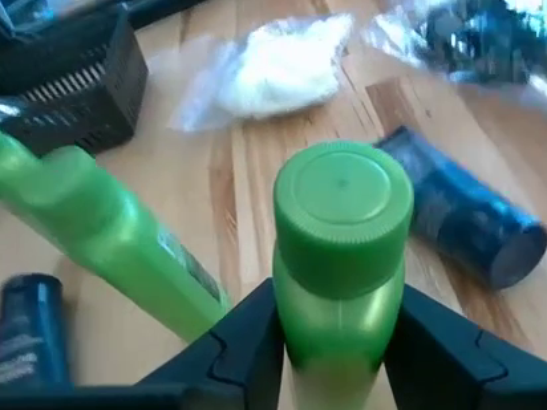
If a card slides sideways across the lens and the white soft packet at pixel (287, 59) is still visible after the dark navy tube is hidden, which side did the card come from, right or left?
right

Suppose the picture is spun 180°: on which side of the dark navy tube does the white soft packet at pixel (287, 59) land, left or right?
right

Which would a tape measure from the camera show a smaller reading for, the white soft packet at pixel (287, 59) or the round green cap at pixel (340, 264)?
the round green cap

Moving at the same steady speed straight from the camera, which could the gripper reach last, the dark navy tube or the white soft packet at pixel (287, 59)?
the white soft packet

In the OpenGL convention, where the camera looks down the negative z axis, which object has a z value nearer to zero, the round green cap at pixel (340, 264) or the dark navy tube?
the round green cap

